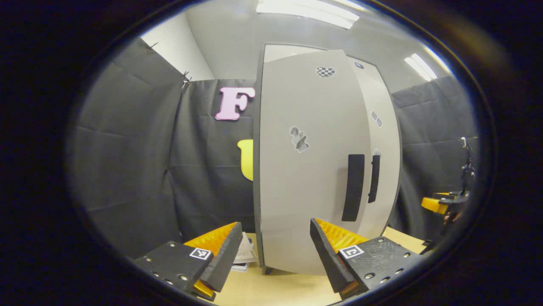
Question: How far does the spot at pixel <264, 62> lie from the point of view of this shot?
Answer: about 13.3 inches

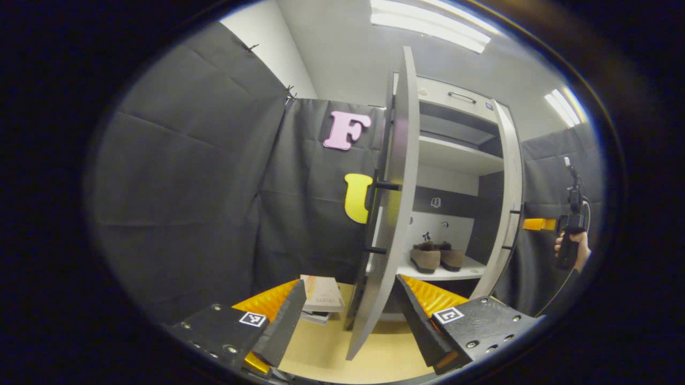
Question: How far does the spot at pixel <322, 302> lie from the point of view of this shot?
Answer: about 22.9 inches

